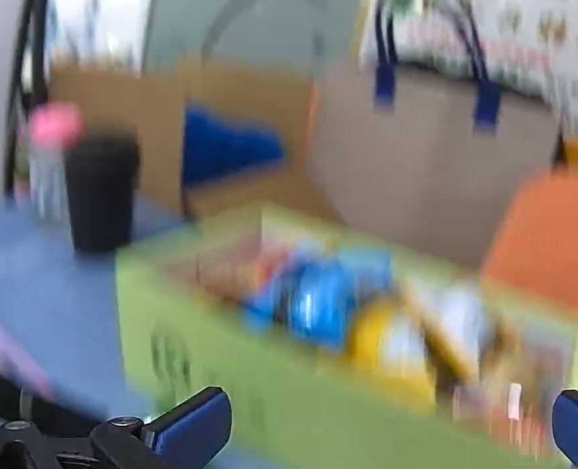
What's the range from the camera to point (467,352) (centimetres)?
26 cm
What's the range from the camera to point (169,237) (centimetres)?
57 cm
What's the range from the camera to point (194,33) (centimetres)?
143 cm
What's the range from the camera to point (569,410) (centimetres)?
10 cm
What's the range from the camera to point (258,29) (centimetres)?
128 cm
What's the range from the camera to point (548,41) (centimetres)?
83 cm
